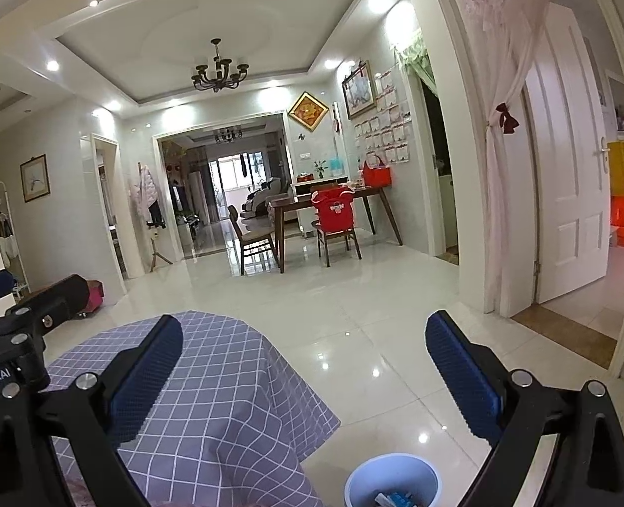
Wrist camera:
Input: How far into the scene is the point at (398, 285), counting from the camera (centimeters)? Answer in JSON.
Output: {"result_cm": 246.6}
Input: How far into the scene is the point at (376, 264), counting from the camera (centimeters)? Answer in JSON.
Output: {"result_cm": 305.1}
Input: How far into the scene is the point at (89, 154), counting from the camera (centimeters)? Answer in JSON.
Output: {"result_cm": 293.6}
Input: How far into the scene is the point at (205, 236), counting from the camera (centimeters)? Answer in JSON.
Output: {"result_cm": 508.6}
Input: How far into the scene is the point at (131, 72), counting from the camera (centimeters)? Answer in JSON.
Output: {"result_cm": 277.7}
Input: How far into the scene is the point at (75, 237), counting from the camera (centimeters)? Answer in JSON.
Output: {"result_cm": 290.8}
